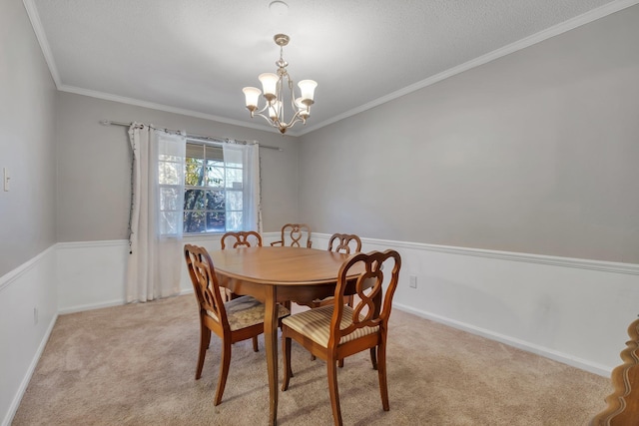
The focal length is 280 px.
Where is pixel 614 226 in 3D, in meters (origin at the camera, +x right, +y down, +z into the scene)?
(1.92, 0.09, 1.82)

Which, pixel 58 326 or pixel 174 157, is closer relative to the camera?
pixel 58 326

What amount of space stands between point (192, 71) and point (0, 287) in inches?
84.3

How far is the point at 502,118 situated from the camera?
231 cm

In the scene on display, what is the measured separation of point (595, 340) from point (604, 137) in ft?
4.49

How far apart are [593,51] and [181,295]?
4508 millimetres

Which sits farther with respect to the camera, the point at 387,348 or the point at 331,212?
the point at 331,212

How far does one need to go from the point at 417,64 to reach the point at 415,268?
77.9 inches

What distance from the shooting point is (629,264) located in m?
1.76

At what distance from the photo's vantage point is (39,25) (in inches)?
77.6

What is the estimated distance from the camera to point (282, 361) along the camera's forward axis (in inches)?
79.7

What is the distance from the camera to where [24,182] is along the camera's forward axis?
180 cm

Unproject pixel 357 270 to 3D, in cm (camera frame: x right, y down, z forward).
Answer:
(23, 34, 164)

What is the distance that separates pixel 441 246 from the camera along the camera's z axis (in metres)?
2.72

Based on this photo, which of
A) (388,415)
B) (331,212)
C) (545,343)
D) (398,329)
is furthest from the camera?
(331,212)

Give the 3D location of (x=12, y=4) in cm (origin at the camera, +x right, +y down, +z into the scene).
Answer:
(-170, -116, 155)

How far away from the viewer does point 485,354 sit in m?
2.13

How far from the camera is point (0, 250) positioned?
1.36 m

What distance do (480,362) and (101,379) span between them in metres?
2.59

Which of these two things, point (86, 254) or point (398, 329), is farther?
point (86, 254)

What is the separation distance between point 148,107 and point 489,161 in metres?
3.77

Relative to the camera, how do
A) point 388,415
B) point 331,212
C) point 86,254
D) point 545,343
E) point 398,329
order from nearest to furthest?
point 388,415, point 545,343, point 398,329, point 86,254, point 331,212

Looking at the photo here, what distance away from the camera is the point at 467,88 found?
2.53 meters
